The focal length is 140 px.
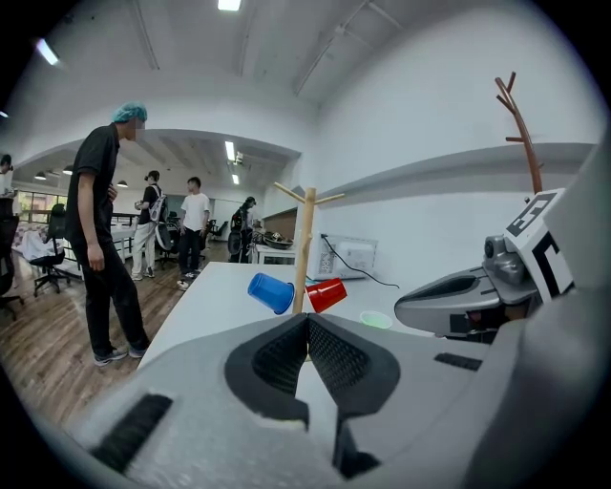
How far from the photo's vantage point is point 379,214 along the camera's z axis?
1061 millimetres

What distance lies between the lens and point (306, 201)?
27.7 centimetres

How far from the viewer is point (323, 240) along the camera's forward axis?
2.249 feet

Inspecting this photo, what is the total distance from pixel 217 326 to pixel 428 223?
1085 mm

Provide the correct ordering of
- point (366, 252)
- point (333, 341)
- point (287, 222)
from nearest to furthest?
point (333, 341)
point (366, 252)
point (287, 222)

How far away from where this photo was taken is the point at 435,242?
2.141 ft

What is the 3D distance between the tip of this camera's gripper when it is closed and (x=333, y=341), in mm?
38

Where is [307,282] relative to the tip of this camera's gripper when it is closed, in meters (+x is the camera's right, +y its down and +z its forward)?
(0.008, 0.146, 0.595)

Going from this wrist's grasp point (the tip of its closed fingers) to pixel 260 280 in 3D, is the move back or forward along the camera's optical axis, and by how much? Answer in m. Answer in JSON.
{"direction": "forward", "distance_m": 0.144}

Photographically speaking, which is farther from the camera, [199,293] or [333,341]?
[199,293]

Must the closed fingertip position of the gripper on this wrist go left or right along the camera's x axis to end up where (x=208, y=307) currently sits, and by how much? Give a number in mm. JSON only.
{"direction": "left", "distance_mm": 291}

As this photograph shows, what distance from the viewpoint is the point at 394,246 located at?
0.908 meters

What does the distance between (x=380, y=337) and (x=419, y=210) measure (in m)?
1.008

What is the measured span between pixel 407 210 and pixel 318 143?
1667 mm

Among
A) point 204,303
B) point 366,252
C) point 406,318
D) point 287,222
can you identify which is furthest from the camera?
point 287,222

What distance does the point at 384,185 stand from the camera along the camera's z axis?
40.31 inches

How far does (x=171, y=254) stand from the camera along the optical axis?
255.7cm

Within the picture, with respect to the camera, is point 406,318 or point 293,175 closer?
point 406,318

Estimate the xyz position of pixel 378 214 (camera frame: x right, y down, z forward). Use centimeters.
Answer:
(59.2, -22.5, 107.0)

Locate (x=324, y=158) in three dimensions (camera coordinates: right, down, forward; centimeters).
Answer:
(25.0, -108.1, 168.3)

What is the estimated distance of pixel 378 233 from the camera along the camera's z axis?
105.4cm

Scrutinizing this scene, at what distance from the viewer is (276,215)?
4.128 m

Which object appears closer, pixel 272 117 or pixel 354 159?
pixel 354 159

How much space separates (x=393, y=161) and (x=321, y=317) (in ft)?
3.551

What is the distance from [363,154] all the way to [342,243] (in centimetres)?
87.9

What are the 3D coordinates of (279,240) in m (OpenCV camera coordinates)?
(-0.296, -0.026, 1.665)

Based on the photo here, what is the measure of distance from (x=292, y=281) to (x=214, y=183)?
5865 mm
